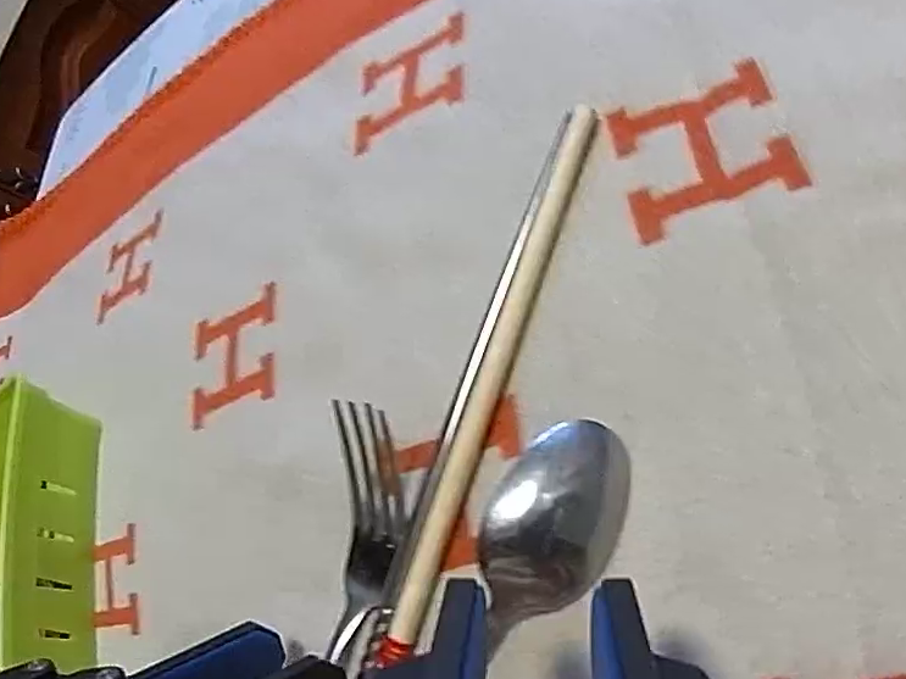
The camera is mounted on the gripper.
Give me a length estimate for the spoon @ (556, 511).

~5.3cm

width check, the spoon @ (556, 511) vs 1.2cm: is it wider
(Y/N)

Y

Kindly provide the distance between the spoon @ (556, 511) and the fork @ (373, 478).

~6.6cm

